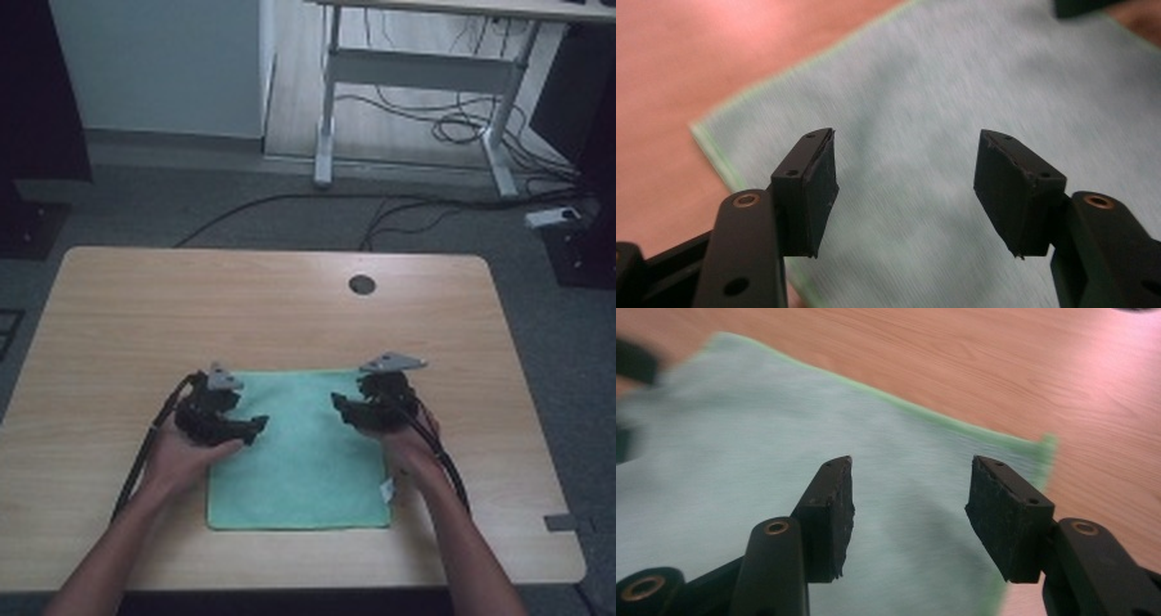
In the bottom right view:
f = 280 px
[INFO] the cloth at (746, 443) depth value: 16.0 centimetres
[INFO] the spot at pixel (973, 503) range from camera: 9.7 centimetres
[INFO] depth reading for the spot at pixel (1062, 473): 14.0 centimetres
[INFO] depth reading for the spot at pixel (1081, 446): 14.9 centimetres
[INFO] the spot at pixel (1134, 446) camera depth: 14.7 centimetres
